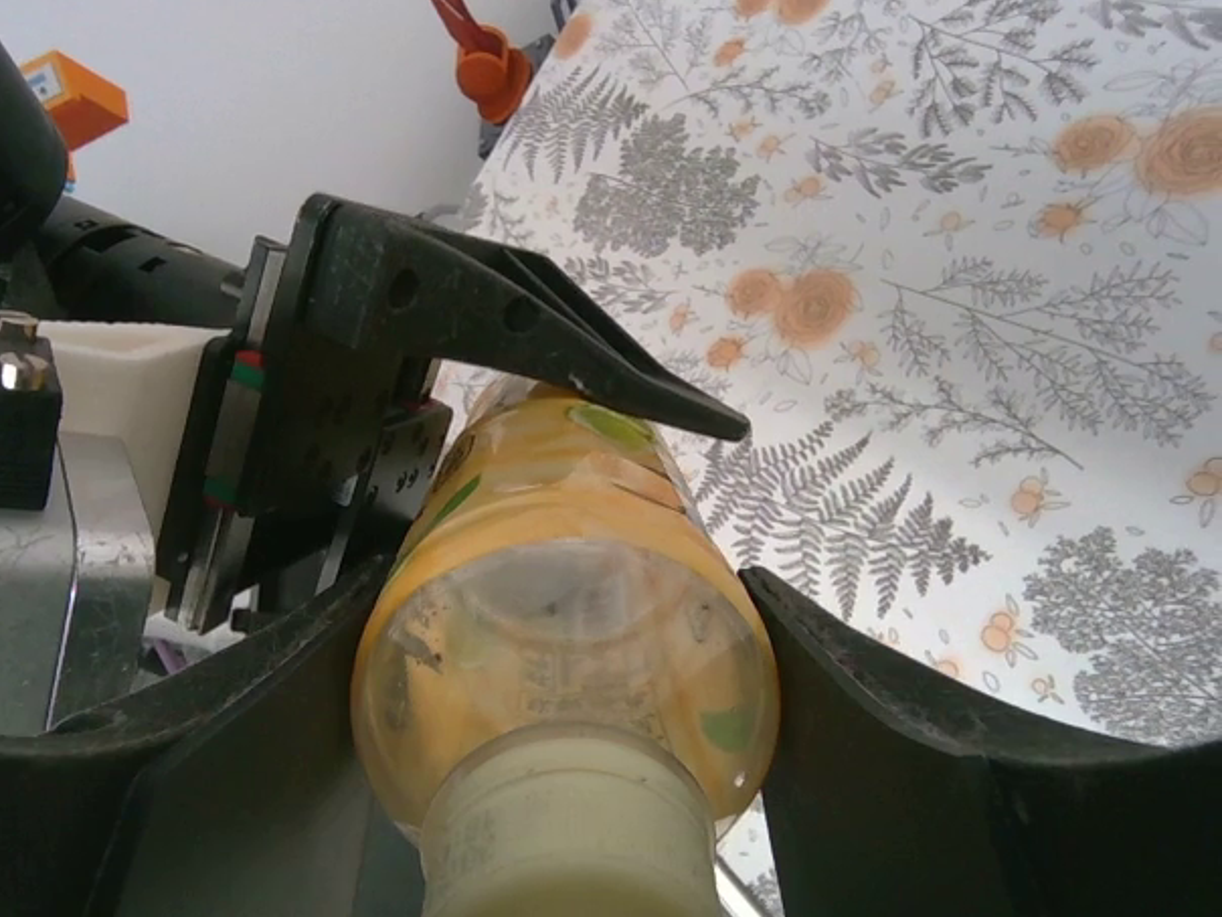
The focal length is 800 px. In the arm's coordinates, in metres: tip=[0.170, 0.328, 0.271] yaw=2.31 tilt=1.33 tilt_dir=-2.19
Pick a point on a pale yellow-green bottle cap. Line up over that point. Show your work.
Pale yellow-green bottle cap: pixel (565, 855)
Going straight down, the gripper lands at: (569, 578)
Gap right in the image: about 0.039 m
Gap up in the image: about -0.044 m
Image right, in the arm's axes = (cos(yaw), sin(yaw)) = (cos(2.31), sin(2.31)) = (-0.674, 0.739)
Image up, in the arm's axes = (-sin(yaw), cos(yaw)) = (-0.739, -0.674)
Move = gap right * image right + gap up * image up = 0.039 * (-0.674, 0.739) + (-0.044) * (-0.739, -0.674) = (0.006, 0.058) m
Goal = tip + move = (0.170, 0.328) + (0.006, 0.058) = (0.176, 0.386) m
Length of the move = sqrt(0.006^2 + 0.058^2) = 0.058 m
Lined up before moving (within 0.02 m)? 0.058 >= 0.02, so no
